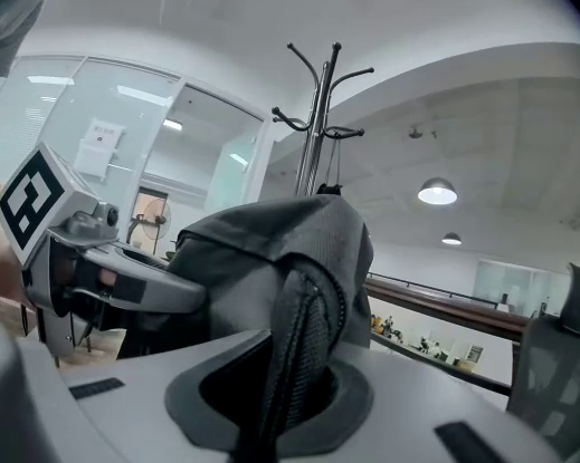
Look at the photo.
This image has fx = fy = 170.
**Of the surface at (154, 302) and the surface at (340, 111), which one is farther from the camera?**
surface at (340, 111)

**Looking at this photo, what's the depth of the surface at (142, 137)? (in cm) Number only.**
97

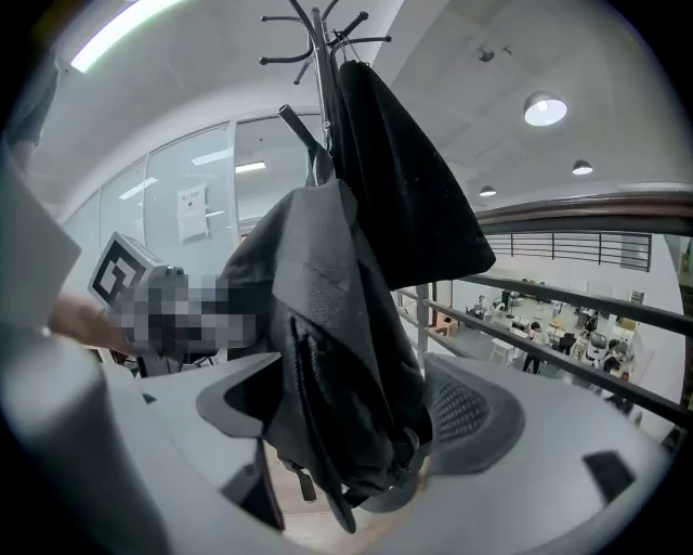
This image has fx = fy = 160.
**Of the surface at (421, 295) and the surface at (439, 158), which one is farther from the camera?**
surface at (421, 295)

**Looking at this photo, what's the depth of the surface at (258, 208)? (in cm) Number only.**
301

